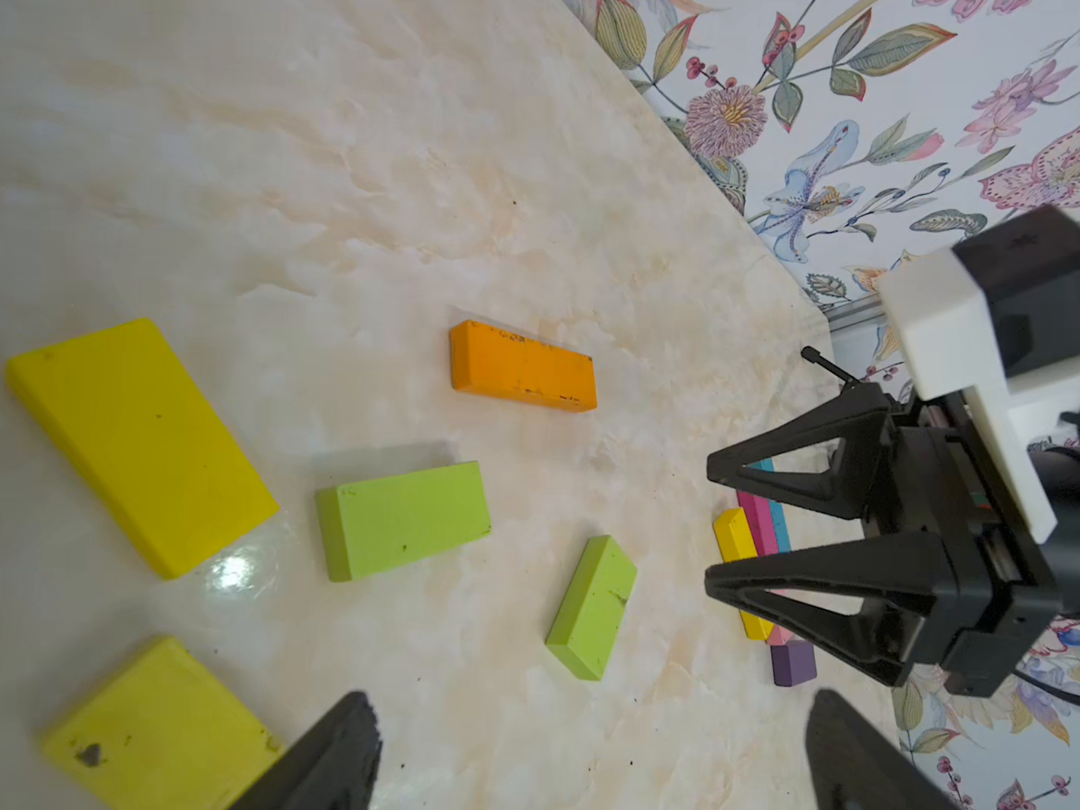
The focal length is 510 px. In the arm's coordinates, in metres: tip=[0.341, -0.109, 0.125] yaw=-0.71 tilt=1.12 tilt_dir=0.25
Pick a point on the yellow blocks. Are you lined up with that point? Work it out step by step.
Yellow blocks: pixel (138, 444)
Where the gripper would land if lowered vertically: (322, 687)
Error right in the picture ≈ -0.063 m
Error up in the picture ≈ 0.058 m
Picture right, in the arm's axes = (cos(yaw), sin(yaw)) = (cos(-0.71), sin(-0.71)) = (0.758, -0.652)
Picture up, in the arm's axes = (-sin(yaw), cos(yaw)) = (0.652, 0.758)
Move = error right × picture right + error up × picture up = -0.063 × (0.758, -0.652) + 0.058 × (0.652, 0.758) = (-0.010, 0.085) m
Target = tip + move = (0.341, -0.109) + (-0.010, 0.085) = (0.331, -0.024) m
Distance to move = √((-0.010)² + 0.085²) = 0.086 m
Lined up (within 0.02 m)? 0.086 ≥ 0.02, so no
